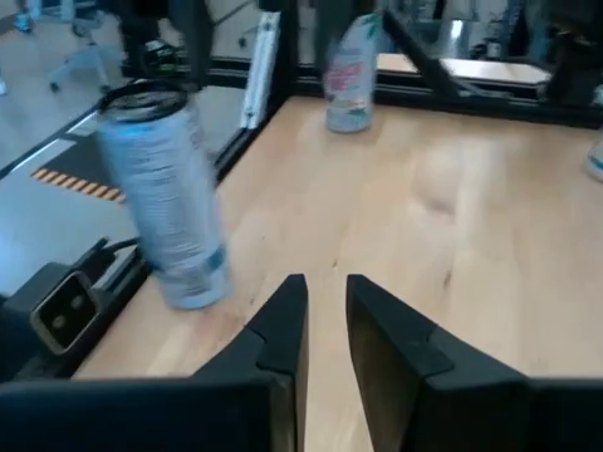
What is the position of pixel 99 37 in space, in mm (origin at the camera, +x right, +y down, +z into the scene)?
(-1546, -1448, 3054)

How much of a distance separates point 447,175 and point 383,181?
0.221ft

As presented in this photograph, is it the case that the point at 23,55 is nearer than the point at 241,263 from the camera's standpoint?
No

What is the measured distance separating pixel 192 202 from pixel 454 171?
29.0 cm

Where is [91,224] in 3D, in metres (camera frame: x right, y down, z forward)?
(-0.847, -0.008, 1.610)

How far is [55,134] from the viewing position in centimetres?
217.2

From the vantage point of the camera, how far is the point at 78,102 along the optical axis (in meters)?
2.46

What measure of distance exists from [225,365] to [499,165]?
0.44 m

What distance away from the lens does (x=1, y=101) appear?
2.52 meters

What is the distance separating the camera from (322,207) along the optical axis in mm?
391

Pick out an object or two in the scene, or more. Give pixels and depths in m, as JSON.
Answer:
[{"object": "can", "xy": [163, 200], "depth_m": 0.239}]

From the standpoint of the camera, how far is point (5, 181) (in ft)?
6.10

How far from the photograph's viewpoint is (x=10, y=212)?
1681 millimetres

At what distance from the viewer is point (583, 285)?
1.030 feet

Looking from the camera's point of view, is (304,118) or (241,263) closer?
(241,263)

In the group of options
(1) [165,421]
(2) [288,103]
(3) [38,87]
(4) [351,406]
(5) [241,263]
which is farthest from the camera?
(3) [38,87]

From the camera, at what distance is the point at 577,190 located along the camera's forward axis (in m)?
0.40

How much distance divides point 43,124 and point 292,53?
7.489ft
